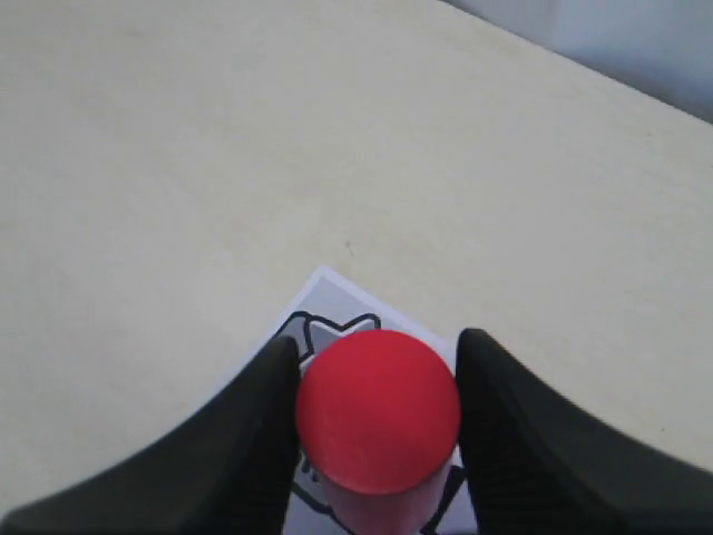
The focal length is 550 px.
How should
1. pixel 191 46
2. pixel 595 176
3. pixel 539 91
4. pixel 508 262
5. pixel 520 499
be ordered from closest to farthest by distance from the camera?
pixel 520 499 < pixel 508 262 < pixel 595 176 < pixel 539 91 < pixel 191 46

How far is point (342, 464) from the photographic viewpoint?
0.11 meters

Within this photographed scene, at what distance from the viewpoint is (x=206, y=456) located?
71mm

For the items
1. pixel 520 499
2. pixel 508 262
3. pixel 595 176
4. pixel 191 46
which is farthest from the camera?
pixel 191 46

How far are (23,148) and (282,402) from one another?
221 millimetres

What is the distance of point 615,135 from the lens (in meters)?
0.25

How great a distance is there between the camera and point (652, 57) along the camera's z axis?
0.25 metres

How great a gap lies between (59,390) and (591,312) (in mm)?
192

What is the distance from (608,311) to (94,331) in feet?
0.62

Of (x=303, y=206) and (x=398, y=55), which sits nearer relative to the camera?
(x=303, y=206)

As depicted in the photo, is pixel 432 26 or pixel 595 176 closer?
pixel 595 176

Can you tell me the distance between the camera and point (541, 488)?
0.07 metres

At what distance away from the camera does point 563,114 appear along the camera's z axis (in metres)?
0.25

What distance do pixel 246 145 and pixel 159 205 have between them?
4.7 centimetres

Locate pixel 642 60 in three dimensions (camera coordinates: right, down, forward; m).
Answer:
(0.132, -0.084, 0.255)

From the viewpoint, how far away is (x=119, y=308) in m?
0.21

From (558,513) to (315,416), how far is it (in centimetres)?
5.9

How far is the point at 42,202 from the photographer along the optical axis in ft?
0.78

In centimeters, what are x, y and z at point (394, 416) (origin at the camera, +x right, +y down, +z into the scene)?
(0.8, 3.5, 11.1)

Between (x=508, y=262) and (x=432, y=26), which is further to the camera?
(x=432, y=26)

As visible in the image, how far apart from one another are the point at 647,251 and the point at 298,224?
139mm

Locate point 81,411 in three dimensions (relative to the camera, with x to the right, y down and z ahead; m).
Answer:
(-0.094, 0.057, 0.190)

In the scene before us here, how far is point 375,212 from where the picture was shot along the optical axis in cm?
22.9
